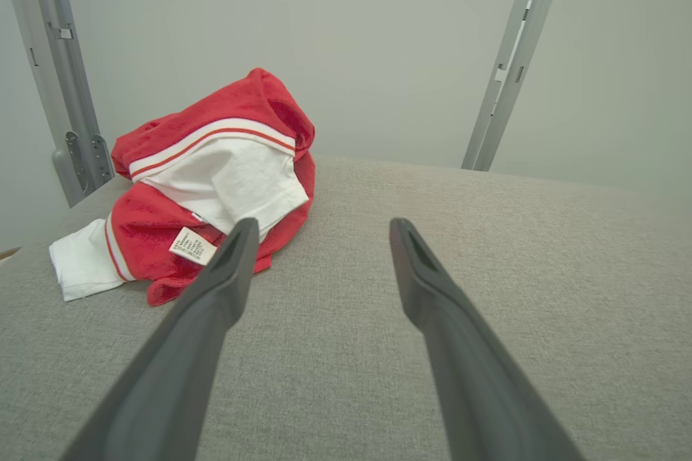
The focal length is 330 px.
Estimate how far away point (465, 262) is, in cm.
30.3
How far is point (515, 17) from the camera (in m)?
0.67
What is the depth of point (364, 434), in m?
0.19
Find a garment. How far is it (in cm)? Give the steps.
Pixel: (217, 163)
Edges: (56, 271), (310, 144)
Size in pixels = √((310 - 56)² + (271 - 144)²) = 284 px
True size ≈ 23.6 cm
Distance from the camera = focal length · true size / size in pixels = 330 · 23.6 / 284 = 27.4 cm
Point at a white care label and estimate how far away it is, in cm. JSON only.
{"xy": [190, 246], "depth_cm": 24.9}
